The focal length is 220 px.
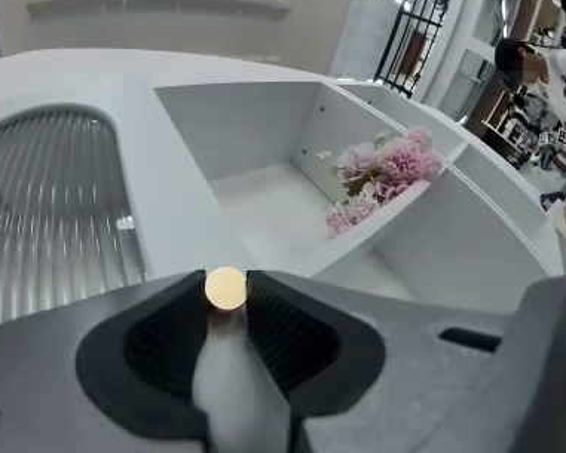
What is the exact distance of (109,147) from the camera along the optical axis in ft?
0.486

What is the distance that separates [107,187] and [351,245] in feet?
0.633

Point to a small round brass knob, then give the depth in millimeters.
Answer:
(226, 288), 120 millimeters

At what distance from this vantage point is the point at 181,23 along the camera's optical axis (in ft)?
9.132

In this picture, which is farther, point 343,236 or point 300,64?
point 300,64

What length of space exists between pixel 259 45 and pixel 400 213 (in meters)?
5.776

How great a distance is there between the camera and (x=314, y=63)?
15.124 ft

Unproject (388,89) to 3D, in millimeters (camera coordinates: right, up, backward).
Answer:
(346, 390, -602)

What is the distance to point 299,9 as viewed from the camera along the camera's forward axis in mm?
3768

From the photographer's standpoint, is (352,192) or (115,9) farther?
(115,9)

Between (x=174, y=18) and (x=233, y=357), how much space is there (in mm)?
4966

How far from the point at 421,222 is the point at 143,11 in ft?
15.684

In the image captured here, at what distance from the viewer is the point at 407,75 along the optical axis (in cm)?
339.2

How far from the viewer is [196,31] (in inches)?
122.22

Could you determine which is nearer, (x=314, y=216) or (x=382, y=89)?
(x=314, y=216)

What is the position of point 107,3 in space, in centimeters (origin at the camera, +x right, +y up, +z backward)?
(-268.8, 354.0, -169.0)

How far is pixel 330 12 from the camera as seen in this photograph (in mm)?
3614

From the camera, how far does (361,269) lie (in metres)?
0.479
